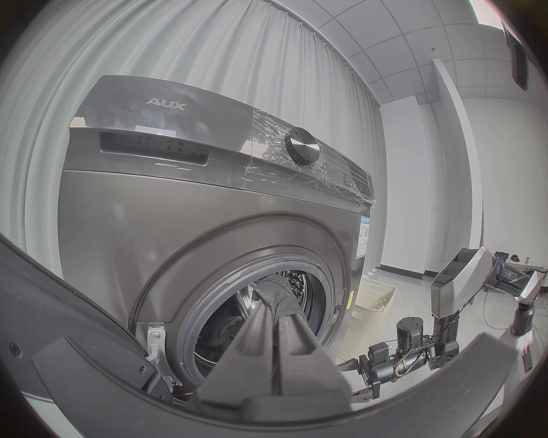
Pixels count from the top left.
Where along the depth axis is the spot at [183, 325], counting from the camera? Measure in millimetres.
154
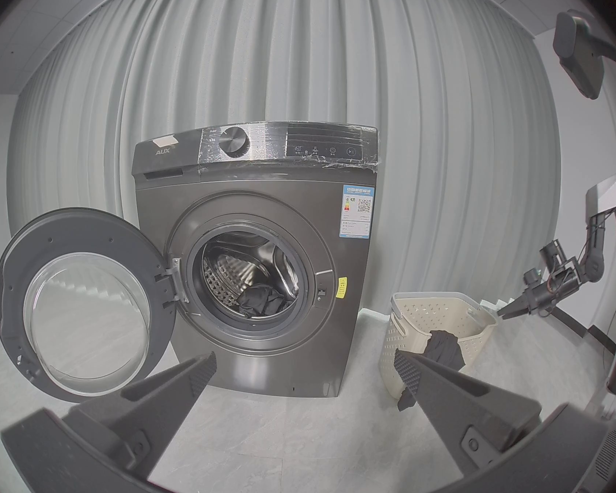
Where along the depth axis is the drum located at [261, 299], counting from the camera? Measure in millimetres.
610
